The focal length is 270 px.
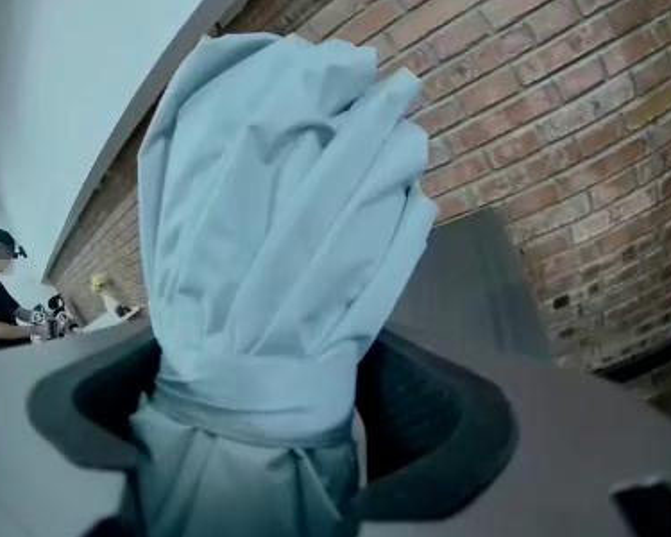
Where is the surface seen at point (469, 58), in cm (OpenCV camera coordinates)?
(28.0, -36.6, 40.2)

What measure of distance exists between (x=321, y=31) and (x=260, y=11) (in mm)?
164

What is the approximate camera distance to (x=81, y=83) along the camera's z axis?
0.493m

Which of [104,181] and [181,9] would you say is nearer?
[181,9]

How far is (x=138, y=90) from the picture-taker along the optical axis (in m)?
0.470

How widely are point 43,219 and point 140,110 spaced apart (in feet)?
5.381

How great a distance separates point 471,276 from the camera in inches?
17.30

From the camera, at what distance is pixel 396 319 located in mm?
454

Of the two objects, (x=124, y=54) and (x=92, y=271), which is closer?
(x=124, y=54)

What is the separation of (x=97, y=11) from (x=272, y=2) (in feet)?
1.868

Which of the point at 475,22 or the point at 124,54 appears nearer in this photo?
the point at 475,22

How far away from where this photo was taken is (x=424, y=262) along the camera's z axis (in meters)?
0.537

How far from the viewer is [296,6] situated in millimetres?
395

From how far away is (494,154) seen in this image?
499 millimetres

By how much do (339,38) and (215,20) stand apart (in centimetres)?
29.8

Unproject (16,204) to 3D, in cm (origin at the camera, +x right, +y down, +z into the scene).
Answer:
(-316.3, -38.5, 149.1)

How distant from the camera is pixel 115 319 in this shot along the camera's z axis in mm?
1381

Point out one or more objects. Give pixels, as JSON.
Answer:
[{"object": "folded umbrella", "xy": [274, 206]}]
